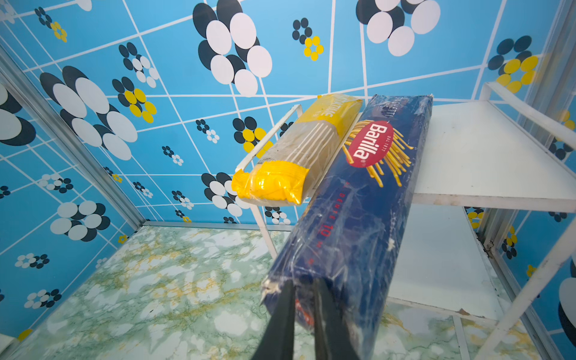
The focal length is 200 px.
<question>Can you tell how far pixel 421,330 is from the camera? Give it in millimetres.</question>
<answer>I'd estimate 368 mm.</answer>
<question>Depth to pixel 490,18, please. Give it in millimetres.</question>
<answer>It's roughly 307 mm from the lens.</answer>
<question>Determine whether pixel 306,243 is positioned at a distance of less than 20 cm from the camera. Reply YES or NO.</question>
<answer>YES.</answer>
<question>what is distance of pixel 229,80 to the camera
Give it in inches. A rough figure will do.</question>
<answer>18 in or so.</answer>
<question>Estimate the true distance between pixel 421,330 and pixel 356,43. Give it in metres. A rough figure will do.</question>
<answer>Around 0.50 m.</answer>
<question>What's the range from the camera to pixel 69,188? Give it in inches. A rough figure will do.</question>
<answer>About 26 in.</answer>
